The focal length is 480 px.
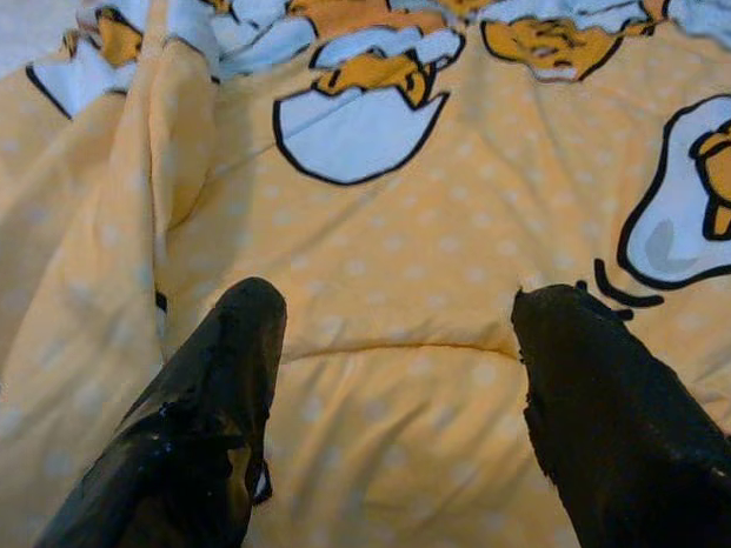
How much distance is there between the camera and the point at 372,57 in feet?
1.370

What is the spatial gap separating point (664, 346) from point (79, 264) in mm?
270

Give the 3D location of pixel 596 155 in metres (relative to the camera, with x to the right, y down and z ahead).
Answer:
(0.147, -0.075, 0.305)

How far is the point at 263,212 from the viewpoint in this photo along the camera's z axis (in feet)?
0.941

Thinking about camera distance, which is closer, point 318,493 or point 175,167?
point 318,493

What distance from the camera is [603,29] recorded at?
17.50 inches

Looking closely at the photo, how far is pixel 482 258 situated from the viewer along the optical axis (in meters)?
0.257

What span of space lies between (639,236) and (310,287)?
179 millimetres

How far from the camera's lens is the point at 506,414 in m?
0.209

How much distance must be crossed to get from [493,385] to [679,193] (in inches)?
6.57

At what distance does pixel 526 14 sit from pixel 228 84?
0.995 ft

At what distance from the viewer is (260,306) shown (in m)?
0.092

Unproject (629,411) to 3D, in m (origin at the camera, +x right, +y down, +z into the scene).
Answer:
(0.035, 0.018, 0.064)

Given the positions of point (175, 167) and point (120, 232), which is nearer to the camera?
point (120, 232)

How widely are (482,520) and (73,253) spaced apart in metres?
0.216

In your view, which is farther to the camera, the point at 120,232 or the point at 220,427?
the point at 120,232

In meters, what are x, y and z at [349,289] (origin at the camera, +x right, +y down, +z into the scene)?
(-0.009, 0.008, 0.237)

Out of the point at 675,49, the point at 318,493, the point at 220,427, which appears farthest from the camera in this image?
the point at 675,49

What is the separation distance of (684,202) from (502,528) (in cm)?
20.3

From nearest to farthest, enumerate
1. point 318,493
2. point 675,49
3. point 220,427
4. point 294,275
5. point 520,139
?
point 220,427, point 318,493, point 294,275, point 520,139, point 675,49

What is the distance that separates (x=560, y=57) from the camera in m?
0.409

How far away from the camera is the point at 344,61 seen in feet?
1.366

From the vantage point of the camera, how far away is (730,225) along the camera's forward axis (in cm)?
25.6
